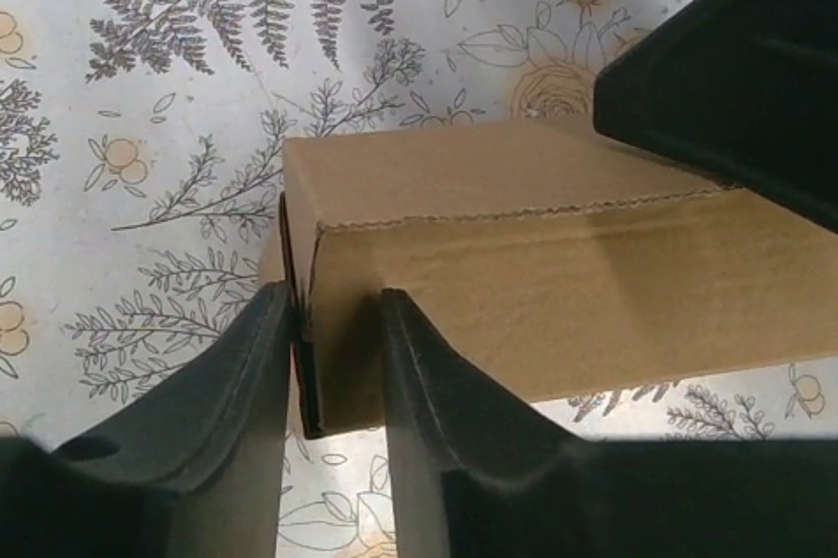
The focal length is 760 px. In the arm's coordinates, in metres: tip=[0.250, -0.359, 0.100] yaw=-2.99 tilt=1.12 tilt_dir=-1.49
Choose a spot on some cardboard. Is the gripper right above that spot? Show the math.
Cardboard: pixel (608, 273)
Where the gripper would land: (339, 305)
Gap right in the image ≈ 0.056 m
Gap up in the image ≈ 0.008 m
Image right, in the arm's axes = (cos(yaw), sin(yaw)) = (cos(-2.99), sin(-2.99)) = (-0.989, -0.151)
Image up, in the arm's axes = (-sin(yaw), cos(yaw)) = (0.151, -0.989)
Move = gap right × image right + gap up × image up = 0.056 × (-0.989, -0.151) + 0.008 × (0.151, -0.989) = (-0.054, -0.016) m
Target = tip + move = (0.250, -0.359) + (-0.054, -0.016) = (0.196, -0.375) m
Distance to move = √((-0.054)² + (-0.016)²) = 0.056 m
Lined up (within 0.02 m)? 0.056 ≥ 0.02, so no
